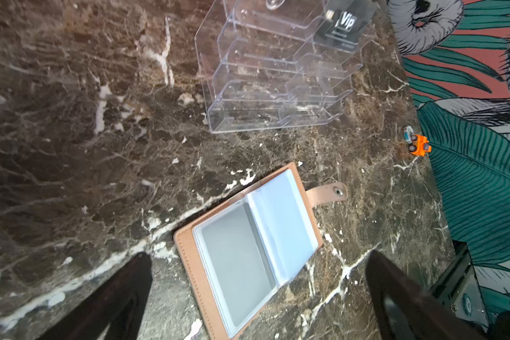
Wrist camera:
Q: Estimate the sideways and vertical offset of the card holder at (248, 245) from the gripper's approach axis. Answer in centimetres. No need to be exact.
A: Left 1 cm, then down 10 cm.
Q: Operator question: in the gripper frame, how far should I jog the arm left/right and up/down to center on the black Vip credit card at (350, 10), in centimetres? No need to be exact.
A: Right 10 cm, then up 10 cm.
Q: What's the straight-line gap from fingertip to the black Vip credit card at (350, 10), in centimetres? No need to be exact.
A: 26 cm.
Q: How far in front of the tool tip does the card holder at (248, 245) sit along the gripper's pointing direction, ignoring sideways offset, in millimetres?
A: 85 mm.
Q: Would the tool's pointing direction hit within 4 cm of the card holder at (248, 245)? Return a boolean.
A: False
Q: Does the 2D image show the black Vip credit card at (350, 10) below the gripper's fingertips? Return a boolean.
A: False.
